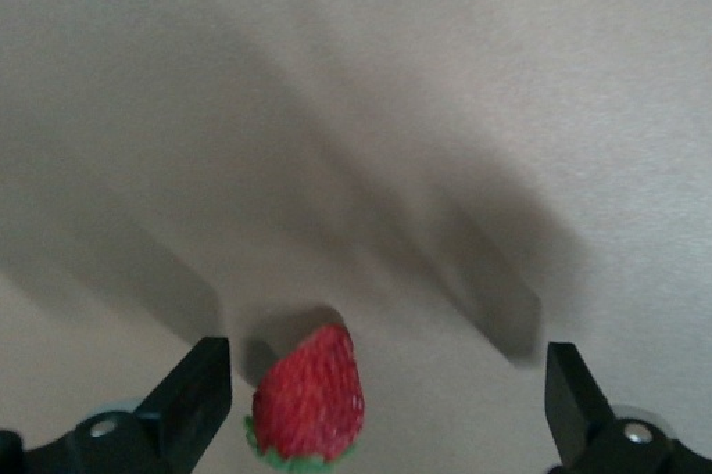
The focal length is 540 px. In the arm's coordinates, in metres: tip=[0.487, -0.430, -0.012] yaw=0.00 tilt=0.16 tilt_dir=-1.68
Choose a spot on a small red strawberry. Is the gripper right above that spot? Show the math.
Small red strawberry: pixel (306, 420)
Going straight down, the gripper lands at: (389, 372)
Error right in the picture ≈ -0.019 m
Error up in the picture ≈ 0.007 m, ignoring height (the point only appears below the landing spot because of the viewpoint)
Picture right, in the arm's axes = (cos(yaw), sin(yaw)) = (cos(0.00), sin(0.00)) = (1.000, 0.000)
Picture up, in the arm's axes = (-sin(yaw), cos(yaw)) = (0.000, 1.000)
Move = error right * picture right + error up * picture up = -0.019 * (1.000, 0.000) + 0.007 * (0.000, 1.000) = (-0.019, 0.007) m
Goal = tip + move = (0.487, -0.430) + (-0.019, 0.007) = (0.468, -0.423) m
Length of the move = sqrt((-0.019)^2 + 0.007^2) = 0.02025 m
Lined up (within 0.02 m)? 0.02025 >= 0.02, so no
